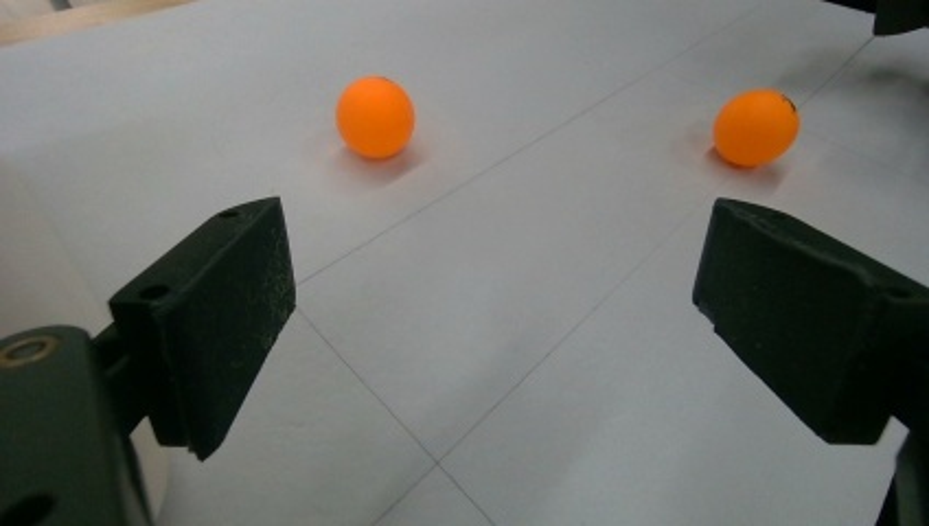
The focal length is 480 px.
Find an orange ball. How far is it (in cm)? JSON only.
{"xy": [757, 128], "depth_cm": 24.3}
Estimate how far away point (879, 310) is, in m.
0.061
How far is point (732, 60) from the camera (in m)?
0.362
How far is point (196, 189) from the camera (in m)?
0.229
